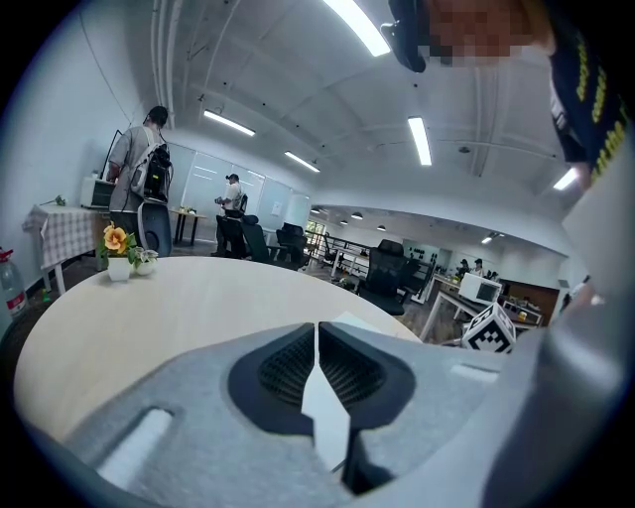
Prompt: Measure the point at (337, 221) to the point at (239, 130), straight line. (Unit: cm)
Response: Approximately 450.7 centimeters

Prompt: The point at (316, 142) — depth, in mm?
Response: Approximately 3944 millimeters

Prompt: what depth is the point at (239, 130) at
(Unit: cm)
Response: Approximately 327.0 centimeters

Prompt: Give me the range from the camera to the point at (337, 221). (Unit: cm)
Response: Approximately 575.8 centimeters

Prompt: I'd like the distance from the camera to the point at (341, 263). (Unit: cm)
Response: Approximately 467.5 centimeters

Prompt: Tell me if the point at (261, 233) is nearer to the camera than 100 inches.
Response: Yes

